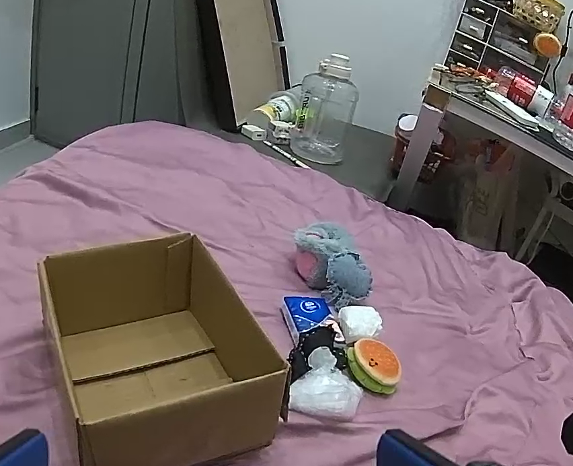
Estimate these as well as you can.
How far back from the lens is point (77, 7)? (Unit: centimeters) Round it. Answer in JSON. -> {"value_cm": 150}
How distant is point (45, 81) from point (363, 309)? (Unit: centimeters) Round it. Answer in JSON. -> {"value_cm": 164}
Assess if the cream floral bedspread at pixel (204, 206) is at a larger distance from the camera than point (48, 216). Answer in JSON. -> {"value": null}
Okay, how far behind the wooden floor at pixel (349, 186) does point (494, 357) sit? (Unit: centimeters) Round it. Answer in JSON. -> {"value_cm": null}
